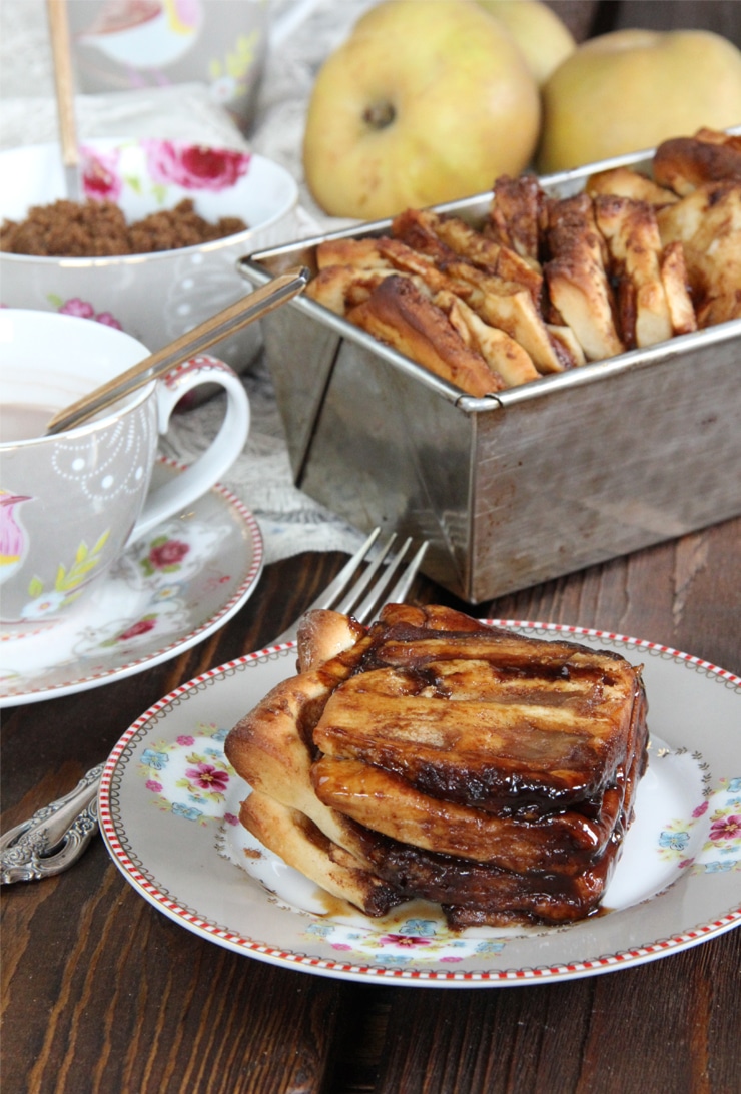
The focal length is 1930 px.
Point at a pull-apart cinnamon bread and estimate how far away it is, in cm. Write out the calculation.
Position in the image: (446, 764)
Endpoints: (226, 741), (636, 784)
Apparent span = √((636 − 226)² + (784 − 741)²) = 412 px
True span ≈ 8.7 cm
Distance = focal length × true span / apparent span = 1930 × 8.7 / 412 = 40.8 cm
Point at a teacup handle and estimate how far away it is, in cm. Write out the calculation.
Position in the image: (211, 455)
Endpoints: (130, 543), (222, 361)
Apparent span = √((222 − 130)² + (543 − 361)²) = 204 px
True span ≈ 5.7 cm
Distance = focal length × true span / apparent span = 1930 × 5.7 / 204 = 53.9 cm
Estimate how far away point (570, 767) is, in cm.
39.4
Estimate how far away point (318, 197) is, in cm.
75.6
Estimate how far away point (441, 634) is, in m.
0.437
